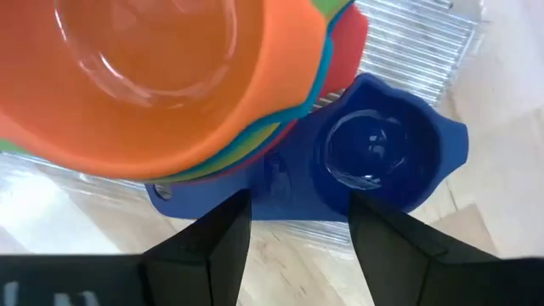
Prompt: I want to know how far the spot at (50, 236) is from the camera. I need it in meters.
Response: 0.136 meters

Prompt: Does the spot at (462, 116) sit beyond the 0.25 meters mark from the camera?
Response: No

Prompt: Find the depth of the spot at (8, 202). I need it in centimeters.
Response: 13.0 centimeters

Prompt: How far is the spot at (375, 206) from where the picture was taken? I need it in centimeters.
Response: 8.5 centimeters

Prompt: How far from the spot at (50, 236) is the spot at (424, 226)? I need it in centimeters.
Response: 16.7 centimeters

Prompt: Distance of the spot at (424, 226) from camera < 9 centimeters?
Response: Yes

